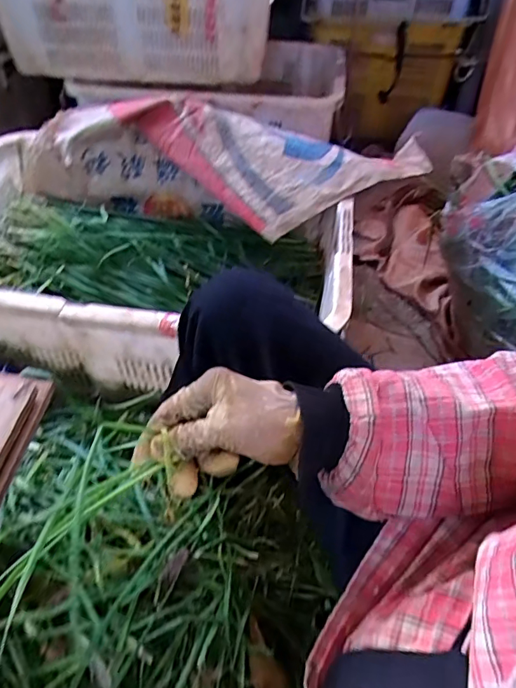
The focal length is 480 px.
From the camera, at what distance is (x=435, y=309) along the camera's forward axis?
106.8 cm

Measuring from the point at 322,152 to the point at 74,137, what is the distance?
17.03 inches

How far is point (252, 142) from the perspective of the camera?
76.9 cm

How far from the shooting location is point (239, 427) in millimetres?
313

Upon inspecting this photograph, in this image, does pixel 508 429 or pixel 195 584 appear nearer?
pixel 508 429

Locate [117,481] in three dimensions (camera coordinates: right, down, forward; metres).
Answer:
(-0.097, 0.095, 0.329)

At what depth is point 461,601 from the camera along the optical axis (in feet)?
1.021

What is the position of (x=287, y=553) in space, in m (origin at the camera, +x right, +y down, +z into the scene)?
(0.037, 0.264, 0.604)

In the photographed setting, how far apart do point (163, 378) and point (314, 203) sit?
363mm

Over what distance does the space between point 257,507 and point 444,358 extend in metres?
0.612

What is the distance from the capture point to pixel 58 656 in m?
0.440

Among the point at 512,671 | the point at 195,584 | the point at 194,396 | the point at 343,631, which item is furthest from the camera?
the point at 195,584

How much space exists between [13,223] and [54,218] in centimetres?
6.6

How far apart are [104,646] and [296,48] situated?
141.9 cm

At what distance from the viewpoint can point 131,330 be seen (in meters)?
0.583

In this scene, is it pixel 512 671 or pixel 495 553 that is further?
pixel 495 553

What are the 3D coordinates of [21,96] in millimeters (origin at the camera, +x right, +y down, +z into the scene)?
(-631, -660, 1278)

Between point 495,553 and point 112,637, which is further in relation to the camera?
point 112,637

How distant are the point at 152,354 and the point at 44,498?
21.9cm

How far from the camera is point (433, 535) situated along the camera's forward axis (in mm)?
378

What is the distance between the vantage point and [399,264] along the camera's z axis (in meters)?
1.180

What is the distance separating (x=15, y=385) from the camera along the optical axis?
466 millimetres

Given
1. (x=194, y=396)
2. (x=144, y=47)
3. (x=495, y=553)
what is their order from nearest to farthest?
1. (x=495, y=553)
2. (x=194, y=396)
3. (x=144, y=47)
